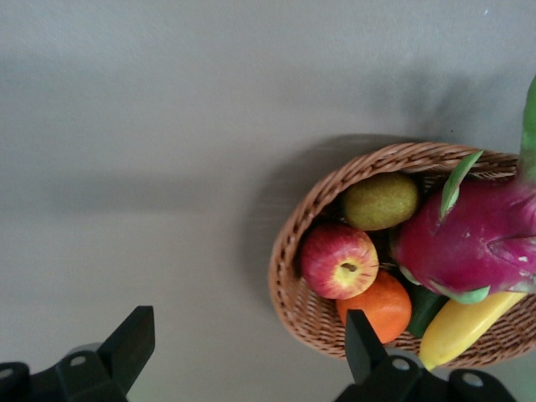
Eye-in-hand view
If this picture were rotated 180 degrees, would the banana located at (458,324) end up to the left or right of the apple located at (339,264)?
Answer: left
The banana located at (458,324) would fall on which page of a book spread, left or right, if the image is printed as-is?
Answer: right
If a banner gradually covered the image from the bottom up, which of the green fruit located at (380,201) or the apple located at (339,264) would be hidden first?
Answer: the apple
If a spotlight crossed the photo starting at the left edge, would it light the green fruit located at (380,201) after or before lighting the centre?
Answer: after
